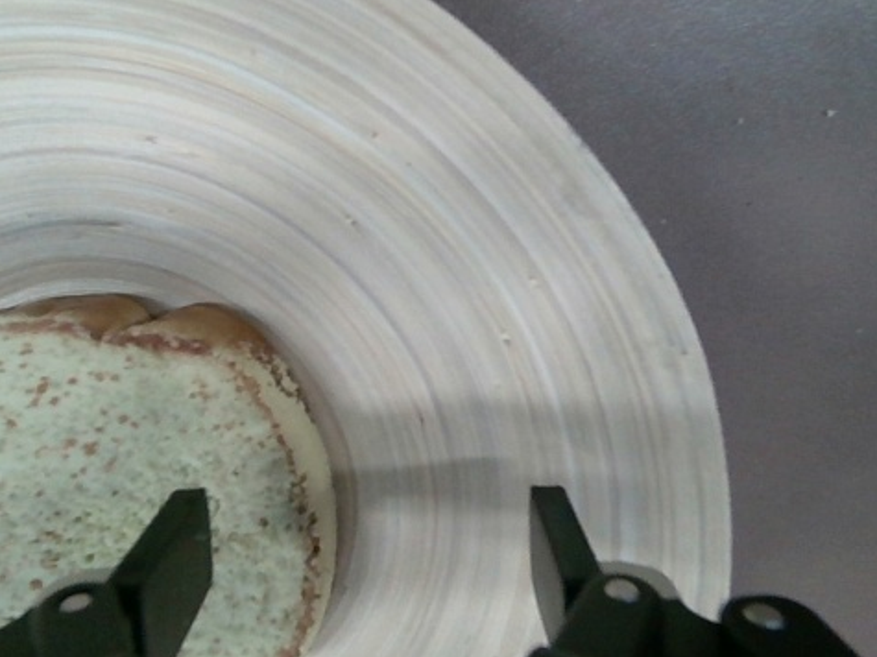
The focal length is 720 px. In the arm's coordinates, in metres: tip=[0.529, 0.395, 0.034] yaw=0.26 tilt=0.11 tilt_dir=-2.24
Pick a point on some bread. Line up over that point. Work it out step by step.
Bread: pixel (2, 449)
Spot straight below the gripper: (376, 486)
Error right in the image ≈ -0.085 m
Error up in the image ≈ 0.015 m
Image right, in the arm's axes = (cos(yaw), sin(yaw)) = (cos(0.26), sin(0.26)) = (0.966, 0.257)
Image up, in the arm's axes = (-sin(yaw), cos(yaw)) = (-0.257, 0.966)
Move = error right · image right + error up · image up = -0.085 · (0.966, 0.257) + 0.015 · (-0.257, 0.966) = (-0.086, -0.007) m
Target = tip + move = (0.529, 0.395) + (-0.086, -0.007) = (0.443, 0.388) m
Length of the move = √((-0.086)² + (-0.007)²) = 0.086 m
Already lined up (within 0.02 m)? 0.086 ≥ 0.02, so no
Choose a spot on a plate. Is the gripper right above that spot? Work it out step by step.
Plate: pixel (106, 76)
Spot straight below the gripper: (376, 486)
Error right in the image ≈ -0.052 m
Error up in the image ≈ 0.099 m
Image right, in the arm's axes = (cos(yaw), sin(yaw)) = (cos(0.26), sin(0.26)) = (0.966, 0.257)
Image up, in the arm's axes = (-sin(yaw), cos(yaw)) = (-0.257, 0.966)
Move = error right · image right + error up · image up = -0.052 · (0.966, 0.257) + 0.099 · (-0.257, 0.966) = (-0.076, 0.082) m
Target = tip + move = (0.529, 0.395) + (-0.076, 0.082) = (0.453, 0.477) m
Length of the move = √((-0.076)² + 0.082²) = 0.112 m
Lined up (within 0.02 m)? 0.112 ≥ 0.02, so no
